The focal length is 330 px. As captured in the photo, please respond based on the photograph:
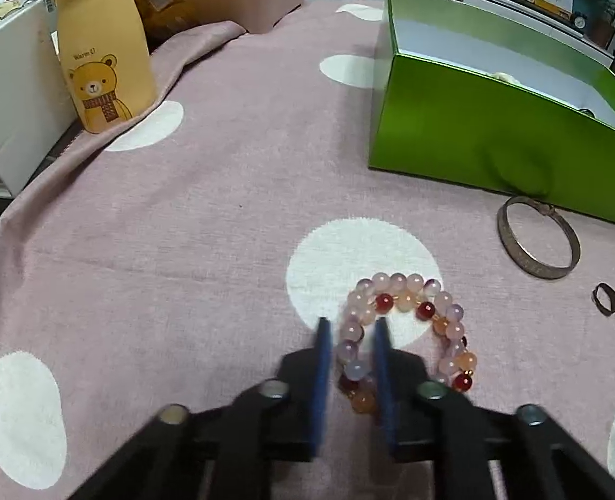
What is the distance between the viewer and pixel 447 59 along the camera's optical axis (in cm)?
28.5

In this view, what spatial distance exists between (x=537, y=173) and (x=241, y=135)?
186mm

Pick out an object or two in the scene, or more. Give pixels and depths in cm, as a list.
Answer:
- yellow bear pouch (98,59): 16.0 cm

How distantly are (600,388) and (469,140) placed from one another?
0.512 ft

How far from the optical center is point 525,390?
11.4 cm

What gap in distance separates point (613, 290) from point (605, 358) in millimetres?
54

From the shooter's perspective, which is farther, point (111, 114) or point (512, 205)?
point (111, 114)

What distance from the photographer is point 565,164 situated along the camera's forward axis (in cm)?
14.7

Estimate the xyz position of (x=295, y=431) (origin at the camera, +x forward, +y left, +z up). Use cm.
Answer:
(7.0, 0.4, -4.3)

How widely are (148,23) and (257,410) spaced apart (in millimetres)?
358

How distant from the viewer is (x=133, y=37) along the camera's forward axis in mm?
173

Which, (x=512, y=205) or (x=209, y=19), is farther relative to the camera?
(x=209, y=19)

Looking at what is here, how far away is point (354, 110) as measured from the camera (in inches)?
8.65

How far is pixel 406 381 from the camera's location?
86mm

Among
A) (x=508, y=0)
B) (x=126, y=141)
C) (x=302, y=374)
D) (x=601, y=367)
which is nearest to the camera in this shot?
(x=302, y=374)

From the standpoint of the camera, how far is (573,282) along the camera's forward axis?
145 mm

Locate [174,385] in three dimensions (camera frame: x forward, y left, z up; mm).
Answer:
(116, 54, -54)

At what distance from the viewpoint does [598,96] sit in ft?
0.775
